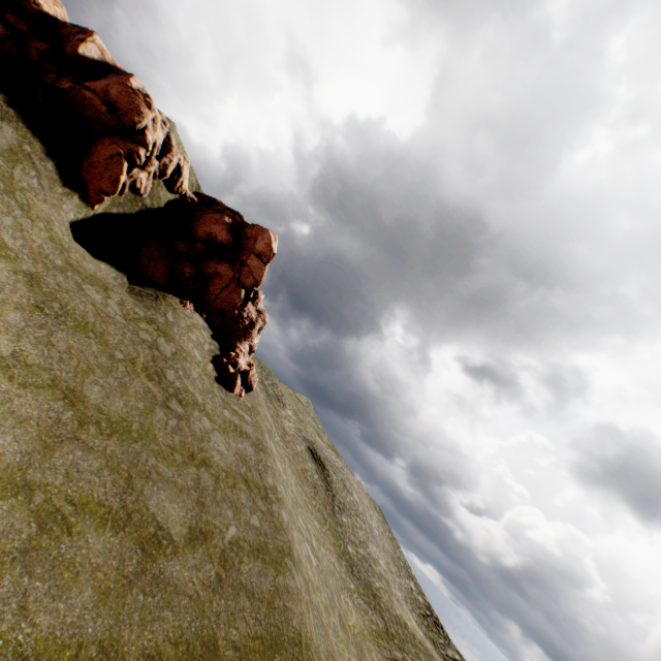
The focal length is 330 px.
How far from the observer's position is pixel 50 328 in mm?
11266

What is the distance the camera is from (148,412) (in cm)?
1339

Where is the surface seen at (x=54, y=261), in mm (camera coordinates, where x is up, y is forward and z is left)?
(2724, 13109, 10959)

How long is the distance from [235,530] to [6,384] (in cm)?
944

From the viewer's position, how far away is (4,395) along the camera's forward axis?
877 centimetres

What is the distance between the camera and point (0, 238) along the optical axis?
10.9m

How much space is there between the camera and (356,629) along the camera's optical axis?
21.7 meters

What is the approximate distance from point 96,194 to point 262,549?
18441 mm

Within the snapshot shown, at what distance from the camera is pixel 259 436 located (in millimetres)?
20266

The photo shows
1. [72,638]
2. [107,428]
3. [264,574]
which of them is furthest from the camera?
[264,574]

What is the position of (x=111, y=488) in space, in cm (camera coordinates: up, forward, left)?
(-485, 1019, 677)

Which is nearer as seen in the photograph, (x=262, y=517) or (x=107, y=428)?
(x=107, y=428)

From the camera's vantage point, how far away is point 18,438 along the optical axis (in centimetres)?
856

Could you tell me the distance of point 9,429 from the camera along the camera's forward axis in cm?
846

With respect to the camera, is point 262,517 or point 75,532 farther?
point 262,517

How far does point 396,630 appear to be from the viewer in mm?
25656

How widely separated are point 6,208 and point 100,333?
5239 millimetres

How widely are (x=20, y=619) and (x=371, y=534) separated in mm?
38962

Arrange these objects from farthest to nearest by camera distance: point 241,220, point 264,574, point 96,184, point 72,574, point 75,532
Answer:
1. point 241,220
2. point 96,184
3. point 264,574
4. point 75,532
5. point 72,574

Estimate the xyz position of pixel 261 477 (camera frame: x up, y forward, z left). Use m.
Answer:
(-7.77, 17.44, 3.62)

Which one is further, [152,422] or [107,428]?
[152,422]

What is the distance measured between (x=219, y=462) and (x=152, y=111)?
60.4ft

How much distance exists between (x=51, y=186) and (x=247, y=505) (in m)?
16.6
